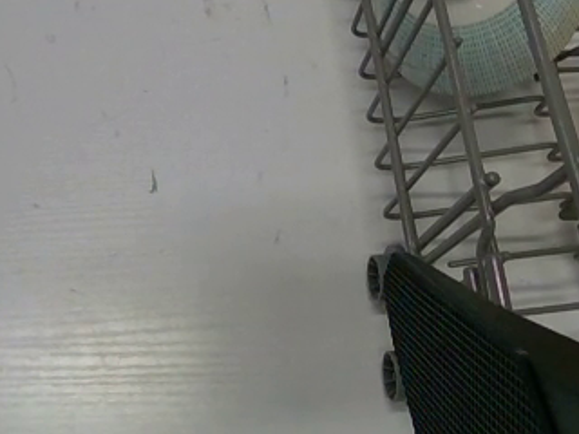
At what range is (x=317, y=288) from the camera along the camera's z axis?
40.8 centimetres

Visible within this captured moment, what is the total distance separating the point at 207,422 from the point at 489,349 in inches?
11.73

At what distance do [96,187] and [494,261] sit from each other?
24.0 cm

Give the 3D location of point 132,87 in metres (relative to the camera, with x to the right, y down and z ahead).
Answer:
(-0.099, -0.082, 0.436)

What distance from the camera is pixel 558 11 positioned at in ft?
1.210

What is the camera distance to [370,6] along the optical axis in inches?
15.46

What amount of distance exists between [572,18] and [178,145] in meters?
0.227

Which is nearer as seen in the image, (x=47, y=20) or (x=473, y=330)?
(x=473, y=330)

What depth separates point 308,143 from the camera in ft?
1.439

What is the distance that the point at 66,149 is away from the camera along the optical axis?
1.366ft

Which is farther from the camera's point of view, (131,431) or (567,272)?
(567,272)

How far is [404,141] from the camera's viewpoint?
1.453ft

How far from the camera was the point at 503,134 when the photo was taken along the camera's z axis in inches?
17.52

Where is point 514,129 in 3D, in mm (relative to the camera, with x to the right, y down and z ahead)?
(136, -54, 446)

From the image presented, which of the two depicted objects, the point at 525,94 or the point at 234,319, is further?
the point at 525,94

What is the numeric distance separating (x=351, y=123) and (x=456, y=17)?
0.105m

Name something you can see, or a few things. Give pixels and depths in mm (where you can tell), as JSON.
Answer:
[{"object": "rack", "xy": [482, 232]}, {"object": "white table", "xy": [84, 15], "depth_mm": 449}]

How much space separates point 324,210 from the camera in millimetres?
425
